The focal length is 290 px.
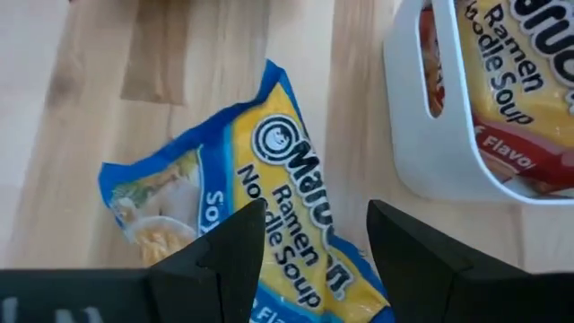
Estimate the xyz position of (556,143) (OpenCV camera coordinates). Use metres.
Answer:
(0.105, -0.008, 0.114)

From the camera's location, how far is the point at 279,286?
11.7 centimetres

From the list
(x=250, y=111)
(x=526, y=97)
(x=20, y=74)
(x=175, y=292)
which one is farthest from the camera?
(x=20, y=74)

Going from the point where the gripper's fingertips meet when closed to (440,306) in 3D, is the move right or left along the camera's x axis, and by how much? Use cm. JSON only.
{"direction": "right", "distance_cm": 2.3}

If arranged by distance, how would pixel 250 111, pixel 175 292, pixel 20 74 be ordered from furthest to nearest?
pixel 20 74 → pixel 250 111 → pixel 175 292

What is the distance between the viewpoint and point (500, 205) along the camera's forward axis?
0.19 metres

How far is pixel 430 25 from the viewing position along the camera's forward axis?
143mm

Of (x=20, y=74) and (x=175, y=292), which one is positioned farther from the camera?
(x=20, y=74)

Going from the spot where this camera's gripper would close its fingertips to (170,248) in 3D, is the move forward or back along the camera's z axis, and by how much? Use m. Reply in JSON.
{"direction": "forward", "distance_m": 0.023}

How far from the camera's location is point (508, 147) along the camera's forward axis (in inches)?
4.95

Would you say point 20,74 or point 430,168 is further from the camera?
point 20,74

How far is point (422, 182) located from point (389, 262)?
0.298 ft

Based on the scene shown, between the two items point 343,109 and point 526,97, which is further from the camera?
point 343,109

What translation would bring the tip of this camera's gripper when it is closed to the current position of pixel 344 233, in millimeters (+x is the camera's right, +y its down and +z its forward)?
(23, 24, 67)

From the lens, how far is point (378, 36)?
0.664 feet

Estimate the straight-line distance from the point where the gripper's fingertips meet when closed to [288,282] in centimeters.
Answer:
3.2

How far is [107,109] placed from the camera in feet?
0.59

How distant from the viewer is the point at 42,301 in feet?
0.12

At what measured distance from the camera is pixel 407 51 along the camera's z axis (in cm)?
15.7

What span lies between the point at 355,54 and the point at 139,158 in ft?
0.51

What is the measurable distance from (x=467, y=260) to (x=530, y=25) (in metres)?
0.09

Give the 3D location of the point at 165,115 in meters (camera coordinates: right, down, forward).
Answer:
(-0.077, -0.030, 0.181)

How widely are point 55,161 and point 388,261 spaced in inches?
7.50

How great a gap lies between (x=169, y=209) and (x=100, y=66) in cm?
11.4

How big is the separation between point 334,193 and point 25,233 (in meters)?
0.18

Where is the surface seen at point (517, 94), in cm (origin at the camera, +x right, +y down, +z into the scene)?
(8.8, -2.7, 11.1)

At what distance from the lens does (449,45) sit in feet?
0.38
